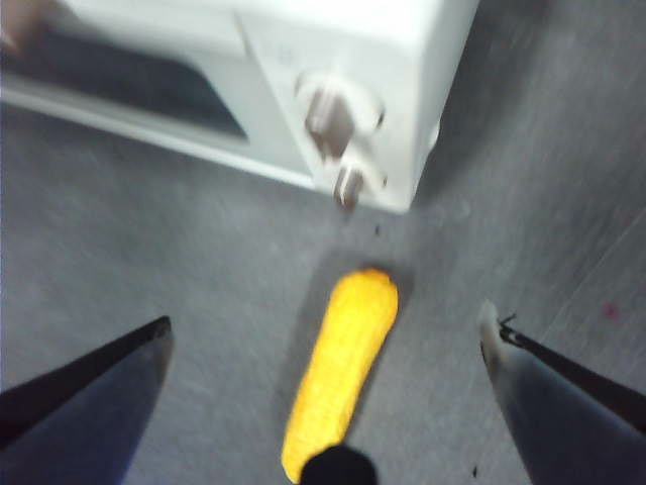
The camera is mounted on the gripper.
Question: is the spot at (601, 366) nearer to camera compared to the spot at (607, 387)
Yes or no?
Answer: no

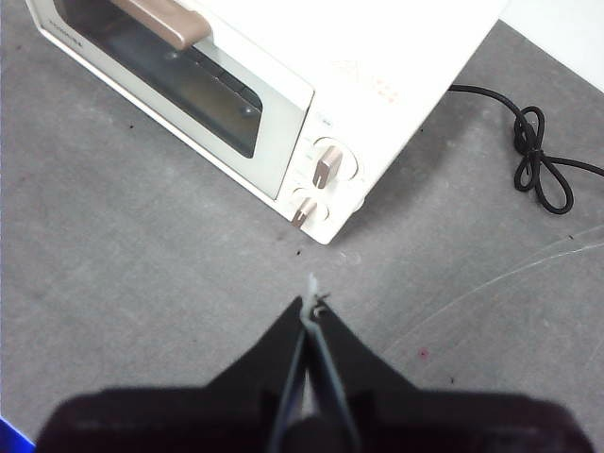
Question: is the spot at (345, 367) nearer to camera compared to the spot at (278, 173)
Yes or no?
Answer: yes

